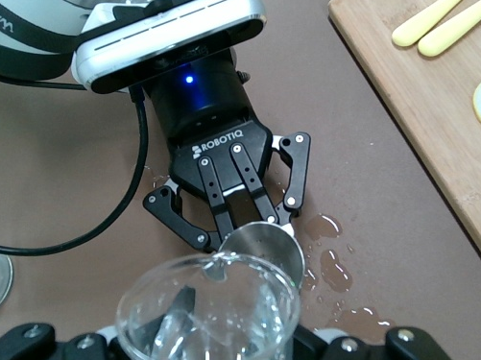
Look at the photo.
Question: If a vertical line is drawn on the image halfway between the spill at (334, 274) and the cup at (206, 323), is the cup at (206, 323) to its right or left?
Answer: left

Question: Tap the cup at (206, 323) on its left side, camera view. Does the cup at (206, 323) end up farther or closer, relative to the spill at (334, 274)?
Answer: closer

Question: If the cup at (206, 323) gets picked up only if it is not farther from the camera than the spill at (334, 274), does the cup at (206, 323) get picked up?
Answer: yes

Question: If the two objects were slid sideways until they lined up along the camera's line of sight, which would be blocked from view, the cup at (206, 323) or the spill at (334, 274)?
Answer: the spill

